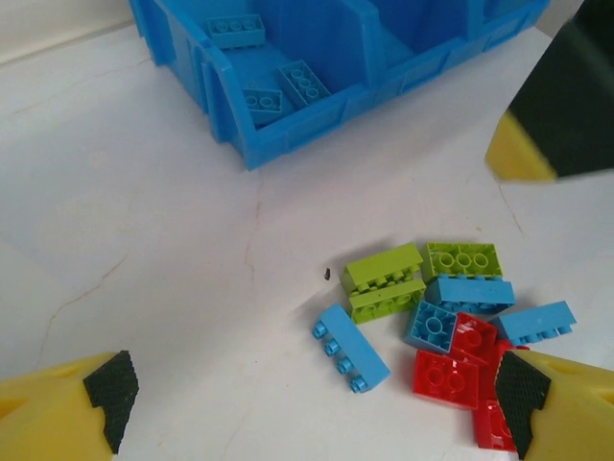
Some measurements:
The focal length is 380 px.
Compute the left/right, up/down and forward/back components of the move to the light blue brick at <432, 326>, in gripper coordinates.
It's 97 mm right, 129 mm down and 171 mm forward.
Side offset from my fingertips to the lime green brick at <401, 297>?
Something like 72 mm right.
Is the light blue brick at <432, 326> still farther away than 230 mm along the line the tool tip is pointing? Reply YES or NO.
NO
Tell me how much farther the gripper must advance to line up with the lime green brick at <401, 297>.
179 mm along the approach axis.
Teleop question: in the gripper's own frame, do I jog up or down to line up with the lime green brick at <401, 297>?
Go down.
